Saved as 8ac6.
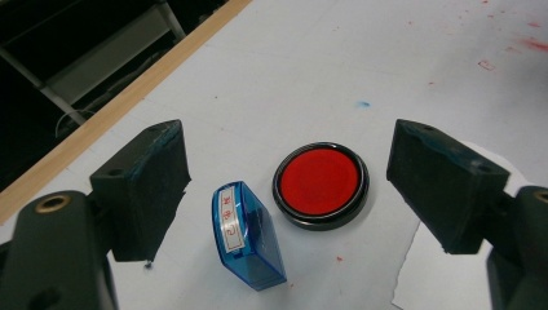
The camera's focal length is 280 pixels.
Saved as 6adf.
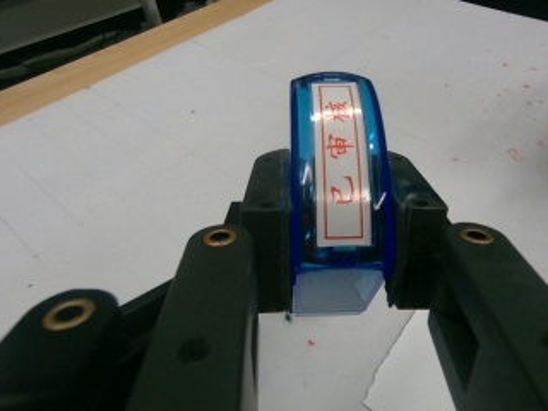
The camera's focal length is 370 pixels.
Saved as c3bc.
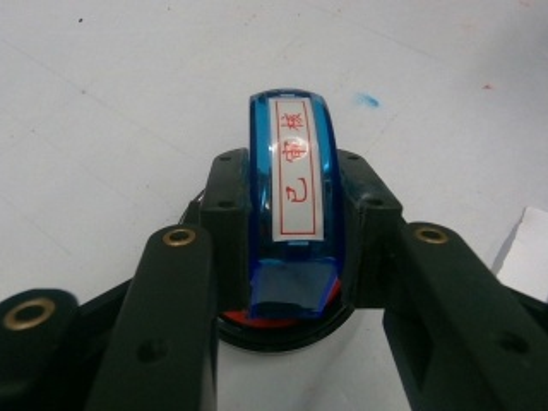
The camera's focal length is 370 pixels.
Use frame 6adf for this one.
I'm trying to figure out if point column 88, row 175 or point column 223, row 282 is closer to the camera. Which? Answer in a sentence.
The closer one is point column 223, row 282.
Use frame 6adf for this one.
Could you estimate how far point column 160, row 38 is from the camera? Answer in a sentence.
It's about 0.454 metres away.
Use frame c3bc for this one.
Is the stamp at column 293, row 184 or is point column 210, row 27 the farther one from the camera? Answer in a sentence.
I'd go with point column 210, row 27.
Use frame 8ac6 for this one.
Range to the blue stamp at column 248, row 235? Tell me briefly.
Depth: 0.143 metres.
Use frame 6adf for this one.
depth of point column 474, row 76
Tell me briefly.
Estimated at 0.333 metres.
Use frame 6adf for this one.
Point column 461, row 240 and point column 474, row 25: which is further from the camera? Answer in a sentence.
Point column 474, row 25 lies farther out.
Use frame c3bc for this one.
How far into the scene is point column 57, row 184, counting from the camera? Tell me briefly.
Roughly 0.155 metres from the viewpoint.
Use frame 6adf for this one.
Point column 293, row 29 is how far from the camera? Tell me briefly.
Somewhere near 0.416 metres.
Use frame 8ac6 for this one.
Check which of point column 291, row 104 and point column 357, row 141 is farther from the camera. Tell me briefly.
Point column 291, row 104, by depth.
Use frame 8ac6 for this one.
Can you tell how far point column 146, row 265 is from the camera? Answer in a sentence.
It's roughly 0.213 metres from the lens.
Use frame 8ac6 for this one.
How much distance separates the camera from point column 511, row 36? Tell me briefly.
0.249 metres from the camera.
